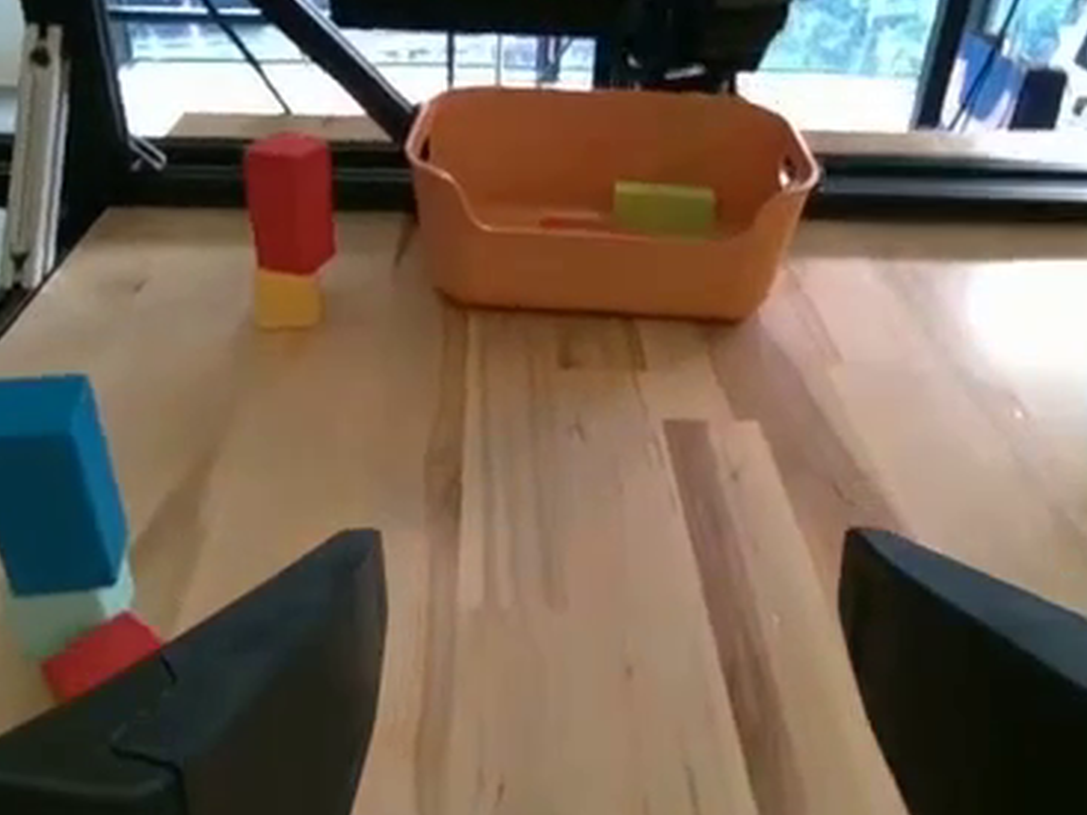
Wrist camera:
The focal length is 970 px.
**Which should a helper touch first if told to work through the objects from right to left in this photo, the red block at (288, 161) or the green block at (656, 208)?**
The green block.

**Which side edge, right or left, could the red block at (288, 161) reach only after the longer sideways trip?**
Right.

